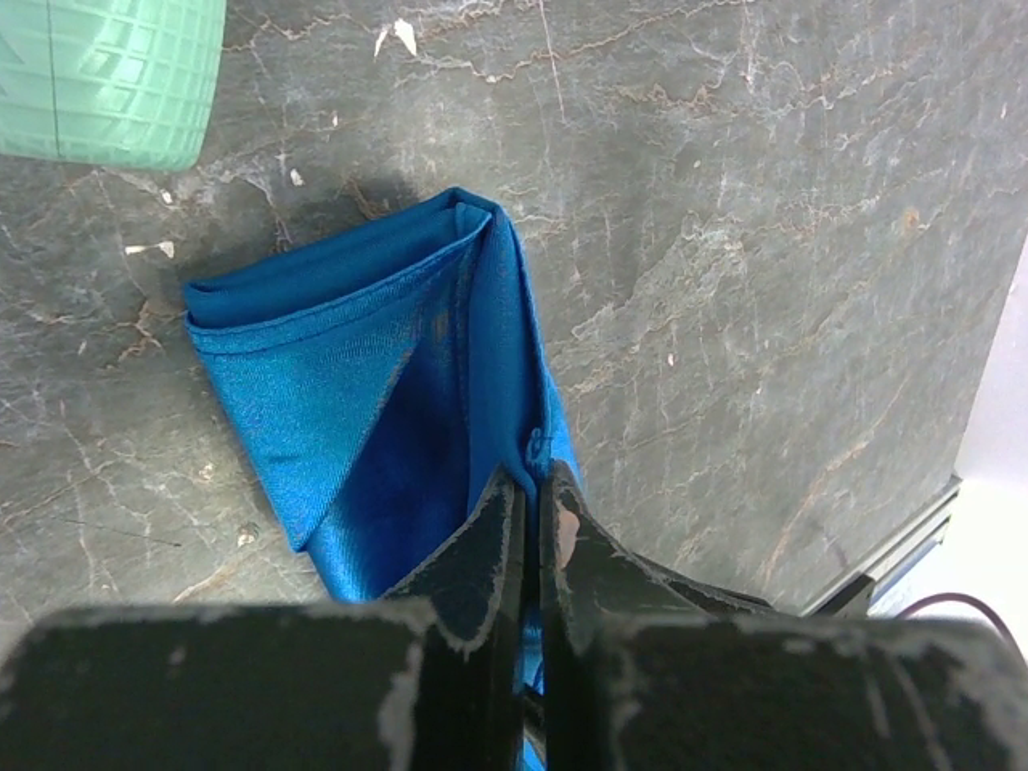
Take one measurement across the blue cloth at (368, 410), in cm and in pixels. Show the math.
Actual size ≈ 7.2 cm
Edge pixels: (248, 454), (540, 348)
Size in pixels = √((540 - 248)² + (454 - 348)²) = 311 px
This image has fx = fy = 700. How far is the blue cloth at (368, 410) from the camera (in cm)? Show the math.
Distance from the camera = focal length × actual size / size in pixels = 700 × 7.2 / 311 = 16.2 cm
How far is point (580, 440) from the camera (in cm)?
25.4
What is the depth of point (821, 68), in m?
0.280
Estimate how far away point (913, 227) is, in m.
0.398
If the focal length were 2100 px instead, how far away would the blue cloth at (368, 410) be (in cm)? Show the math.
Distance from the camera = focal length × actual size / size in pixels = 2100 × 7.2 / 311 = 48.6 cm
